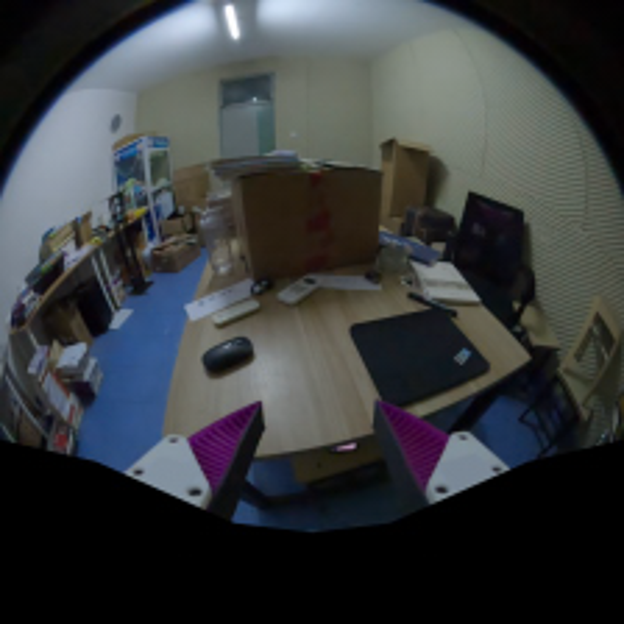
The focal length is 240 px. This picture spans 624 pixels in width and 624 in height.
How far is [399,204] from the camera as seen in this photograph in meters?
2.102

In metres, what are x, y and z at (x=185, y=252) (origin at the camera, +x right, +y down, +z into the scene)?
(-1.498, -0.699, 2.536)

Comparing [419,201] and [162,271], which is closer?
[419,201]

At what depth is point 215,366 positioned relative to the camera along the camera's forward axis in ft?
1.369

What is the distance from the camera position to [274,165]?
21.33 inches

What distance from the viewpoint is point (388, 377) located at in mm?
397

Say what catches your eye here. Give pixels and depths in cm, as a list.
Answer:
- wooden table (307, 385): 40.0 cm
- black monitor (494, 246): 117.4 cm
- keyboard (238, 313): 55.4 cm
- black mouse mat (419, 355): 43.5 cm
- dark computer mouse (227, 355): 42.9 cm
- large cardboard box (307, 215): 61.5 cm

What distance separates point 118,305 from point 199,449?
263.8cm

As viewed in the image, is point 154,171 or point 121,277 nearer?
point 121,277

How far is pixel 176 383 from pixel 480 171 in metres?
2.254

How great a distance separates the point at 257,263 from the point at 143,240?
109.67 inches

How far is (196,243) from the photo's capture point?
8.830 ft

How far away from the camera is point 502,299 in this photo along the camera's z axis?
1.081 meters

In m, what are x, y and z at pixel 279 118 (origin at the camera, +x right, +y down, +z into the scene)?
(-0.486, -2.890, 2.757)

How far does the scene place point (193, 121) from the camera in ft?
8.114

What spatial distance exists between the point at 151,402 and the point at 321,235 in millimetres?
1312

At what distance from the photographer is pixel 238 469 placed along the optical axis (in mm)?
89

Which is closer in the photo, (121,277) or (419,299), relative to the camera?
(419,299)
